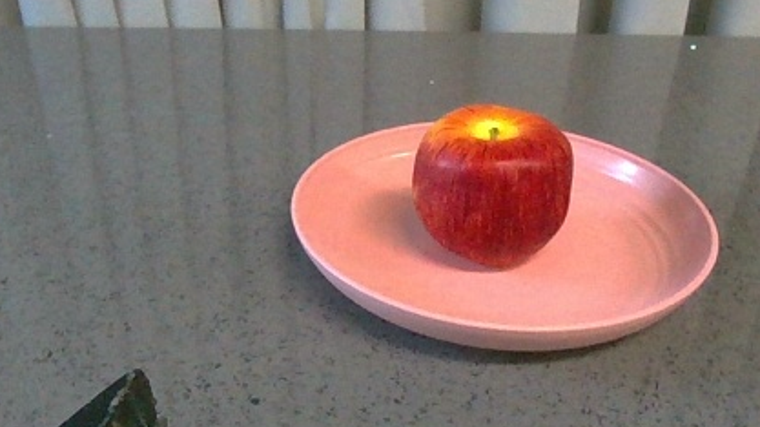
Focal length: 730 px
Width across the apple at (494, 163), please.
=> 69 mm.
Tell me how far it is between the apple at (494, 163) and the plate at (635, 245).
=> 98 mm.
From the camera's point of view, is the apple at (494, 163) or the plate at (635, 245) farther away?
=> The plate.
